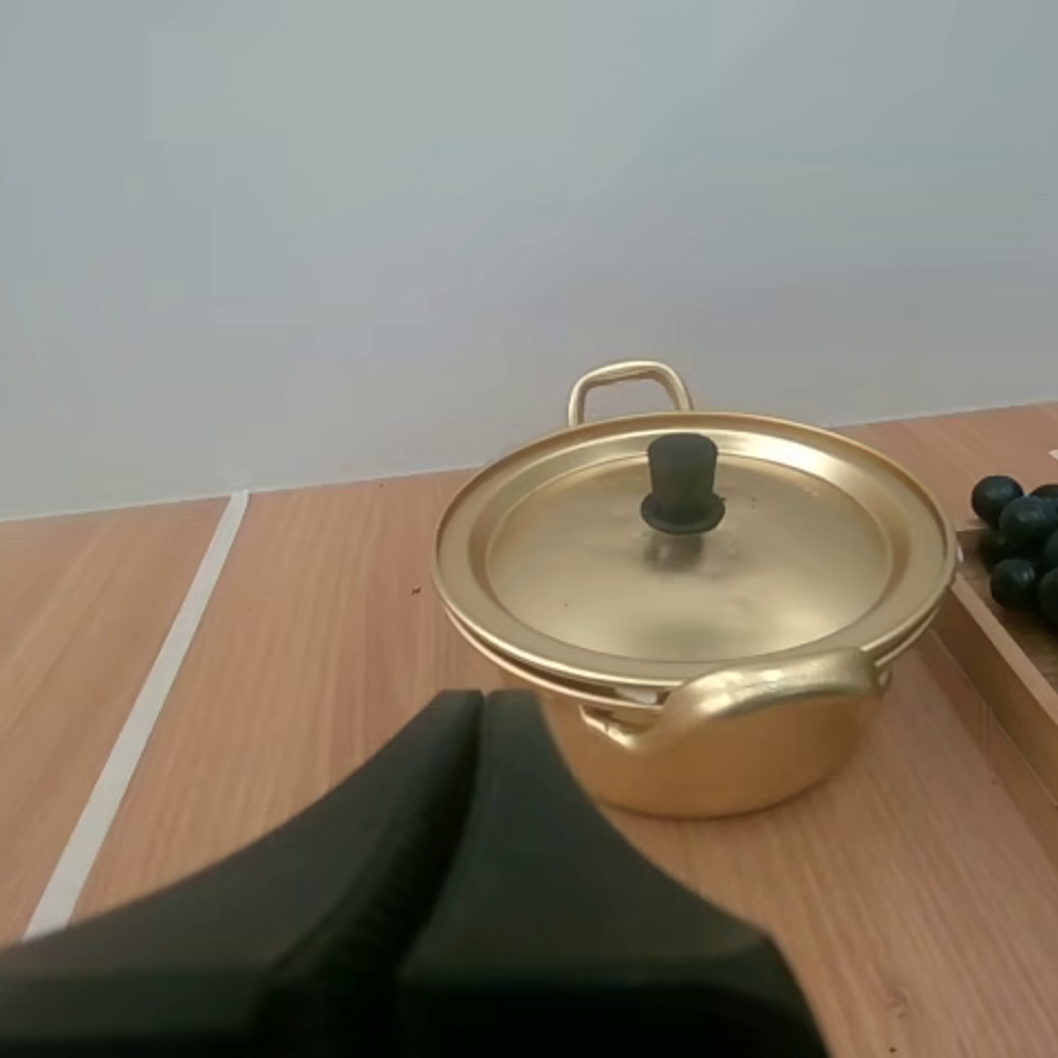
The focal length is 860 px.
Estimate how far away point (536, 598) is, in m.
0.265
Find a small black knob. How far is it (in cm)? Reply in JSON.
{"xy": [679, 483], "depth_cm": 27.3}
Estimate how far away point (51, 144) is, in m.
0.388
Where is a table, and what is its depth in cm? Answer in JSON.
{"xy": [307, 664], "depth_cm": 35.6}
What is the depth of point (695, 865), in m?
0.260
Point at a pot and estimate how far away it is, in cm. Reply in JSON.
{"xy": [735, 761], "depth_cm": 24.4}
